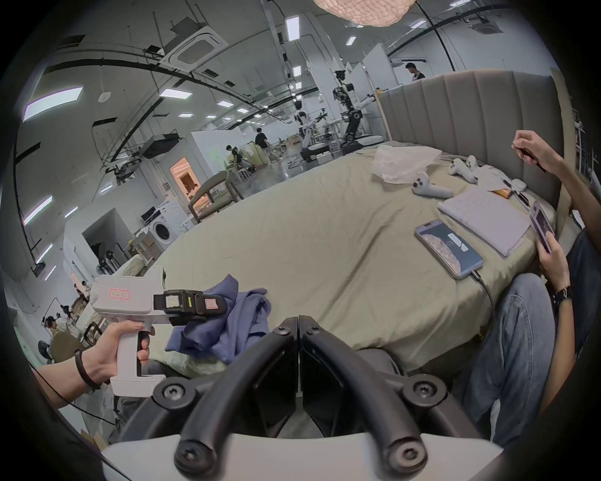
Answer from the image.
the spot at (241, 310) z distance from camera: 11.7 in
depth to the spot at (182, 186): 267.8 in
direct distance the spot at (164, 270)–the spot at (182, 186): 316.6 in
